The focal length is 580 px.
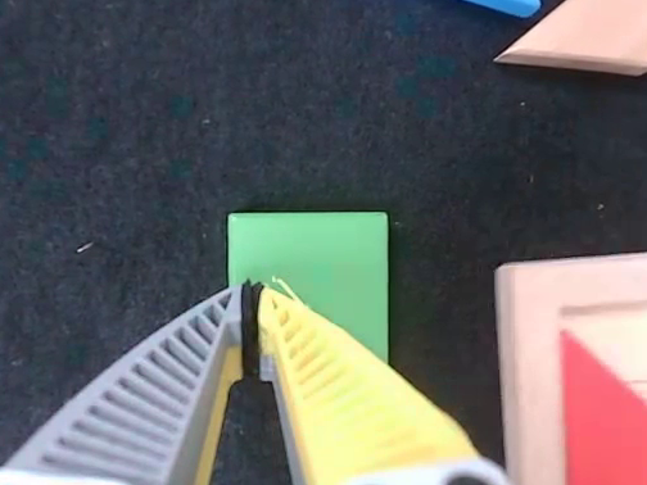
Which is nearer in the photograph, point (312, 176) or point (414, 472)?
point (414, 472)

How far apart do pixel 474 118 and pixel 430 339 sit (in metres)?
0.052

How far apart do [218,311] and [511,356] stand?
0.068 metres

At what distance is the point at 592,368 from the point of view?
13.3 cm

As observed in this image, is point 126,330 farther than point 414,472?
Yes

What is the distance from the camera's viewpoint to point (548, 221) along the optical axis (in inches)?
5.49

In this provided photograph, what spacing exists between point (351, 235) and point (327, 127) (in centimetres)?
2.6

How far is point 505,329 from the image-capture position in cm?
13.9

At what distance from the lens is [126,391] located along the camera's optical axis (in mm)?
93

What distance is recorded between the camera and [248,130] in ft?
0.430

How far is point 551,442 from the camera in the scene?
0.451 ft

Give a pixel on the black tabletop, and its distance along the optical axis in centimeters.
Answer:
(36, 105), 12.6 centimeters

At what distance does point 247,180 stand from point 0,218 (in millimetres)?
56

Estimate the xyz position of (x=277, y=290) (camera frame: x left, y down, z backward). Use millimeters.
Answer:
(10, 11, -128)

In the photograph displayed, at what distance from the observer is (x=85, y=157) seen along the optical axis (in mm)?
128

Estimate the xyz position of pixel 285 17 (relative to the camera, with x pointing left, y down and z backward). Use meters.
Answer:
(0.009, -0.051, -0.130)

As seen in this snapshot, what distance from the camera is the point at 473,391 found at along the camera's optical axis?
0.461 ft
